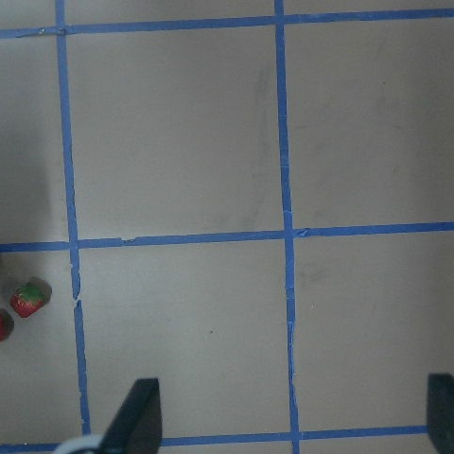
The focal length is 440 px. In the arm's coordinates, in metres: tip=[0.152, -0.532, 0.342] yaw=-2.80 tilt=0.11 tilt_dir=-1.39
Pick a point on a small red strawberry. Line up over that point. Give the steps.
Small red strawberry: pixel (27, 298)
Spot straight below the gripper: (266, 279)
Gap right in the image ≈ -0.259 m
Gap up in the image ≈ -0.013 m
Image right, in the arm's axes = (cos(yaw), sin(yaw)) = (cos(-2.80), sin(-2.80)) = (-0.942, -0.335)
Image up, in the arm's axes = (-sin(yaw), cos(yaw)) = (0.335, -0.942)
Move = gap right × image right + gap up × image up = -0.259 × (-0.942, -0.335) + (-0.013) × (0.335, -0.942) = (0.240, 0.099) m
Goal = tip + move = (0.152, -0.532) + (0.240, 0.099) = (0.392, -0.433) m
Length of the move = √(0.240² + 0.099²) = 0.260 m
Lined up before moving (within 0.02 m)? 0.260 ≥ 0.02, so no
